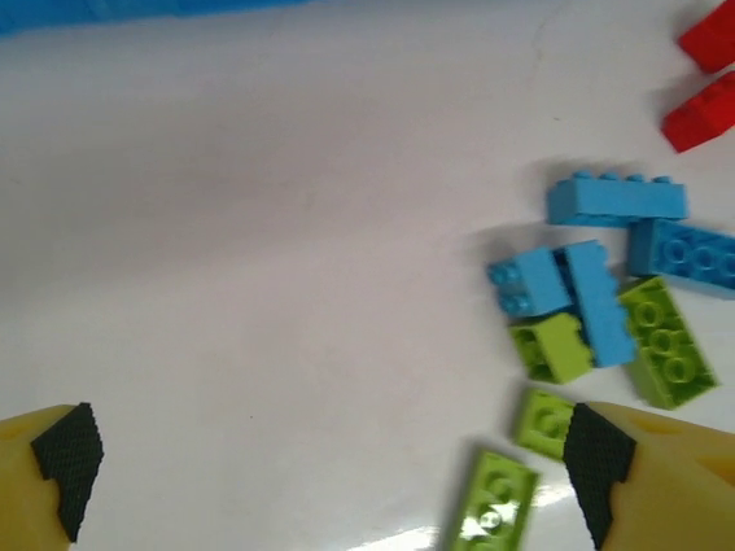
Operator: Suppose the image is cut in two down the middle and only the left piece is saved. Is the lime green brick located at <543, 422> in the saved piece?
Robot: No
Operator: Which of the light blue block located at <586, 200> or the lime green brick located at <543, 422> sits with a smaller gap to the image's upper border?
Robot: The light blue block
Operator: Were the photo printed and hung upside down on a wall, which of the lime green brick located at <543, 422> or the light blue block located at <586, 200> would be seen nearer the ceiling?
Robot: The lime green brick
